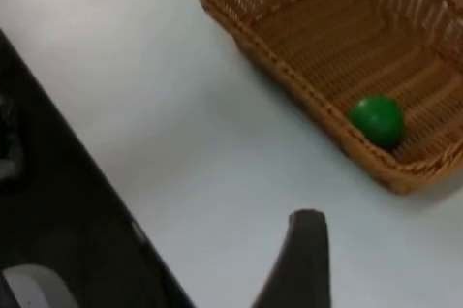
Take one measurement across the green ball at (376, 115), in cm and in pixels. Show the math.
True size ~ 4.2 cm
Endpoints: (361, 100), (400, 139)
Size in the image = sqrt((400 - 361)**2 + (139 - 100)**2) = 55 px
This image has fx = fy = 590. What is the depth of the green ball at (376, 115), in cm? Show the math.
Distance from the camera = focal length * true size / size in the image = 590 * 4.2 / 55 = 45.1 cm
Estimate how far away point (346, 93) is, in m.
0.51
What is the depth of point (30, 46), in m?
0.59
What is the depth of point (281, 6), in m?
0.60
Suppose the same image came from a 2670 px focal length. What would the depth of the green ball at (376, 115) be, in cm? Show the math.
Distance from the camera = focal length * true size / size in the image = 2670 * 4.2 / 55 = 203.9 cm
